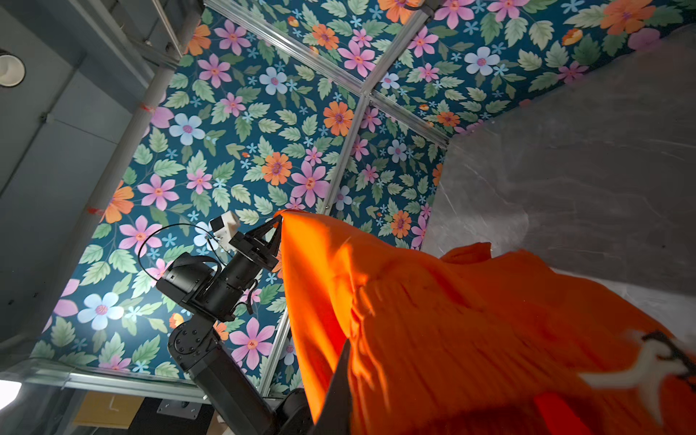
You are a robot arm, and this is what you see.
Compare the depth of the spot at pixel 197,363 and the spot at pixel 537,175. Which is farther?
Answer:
In this photo, of the spot at pixel 197,363 and the spot at pixel 537,175, the more distant one is the spot at pixel 537,175.
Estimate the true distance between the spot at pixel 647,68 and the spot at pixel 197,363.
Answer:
A straight line from the spot at pixel 647,68 to the spot at pixel 197,363 would be 95.0 centimetres long.
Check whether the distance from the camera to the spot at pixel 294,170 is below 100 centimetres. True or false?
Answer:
True
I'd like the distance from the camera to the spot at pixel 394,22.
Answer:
The spot at pixel 394,22 sits 63.5 centimetres from the camera.
